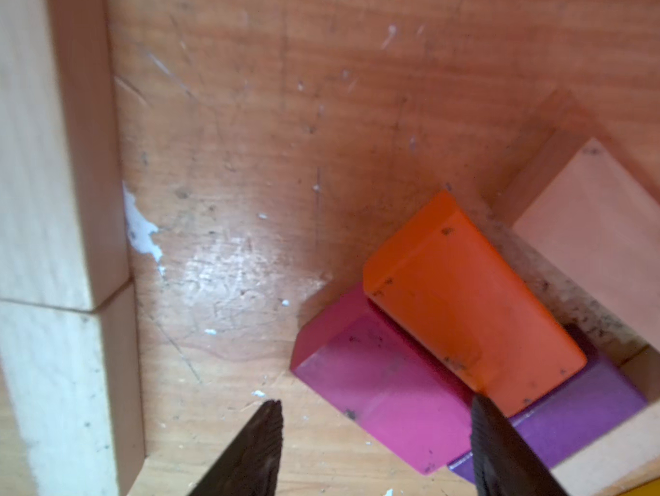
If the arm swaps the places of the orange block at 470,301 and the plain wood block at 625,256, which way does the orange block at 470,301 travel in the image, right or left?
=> Right.
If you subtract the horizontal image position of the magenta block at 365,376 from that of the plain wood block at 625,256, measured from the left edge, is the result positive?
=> Yes.
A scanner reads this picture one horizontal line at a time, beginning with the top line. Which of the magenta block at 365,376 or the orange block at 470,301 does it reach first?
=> The orange block.
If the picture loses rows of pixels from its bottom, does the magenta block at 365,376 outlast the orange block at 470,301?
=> No.
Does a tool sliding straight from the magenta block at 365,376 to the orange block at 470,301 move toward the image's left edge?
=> No.
